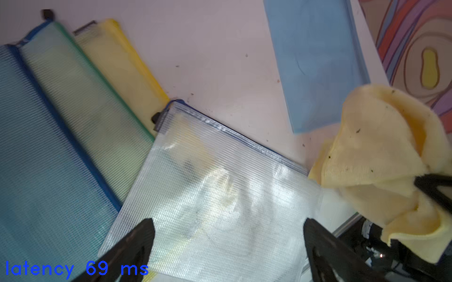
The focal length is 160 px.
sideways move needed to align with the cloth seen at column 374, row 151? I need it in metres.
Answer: right 0.208m
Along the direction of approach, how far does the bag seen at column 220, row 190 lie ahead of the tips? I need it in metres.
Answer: roughly 0.144m
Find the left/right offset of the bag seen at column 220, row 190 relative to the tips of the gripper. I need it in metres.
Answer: left 0.009m
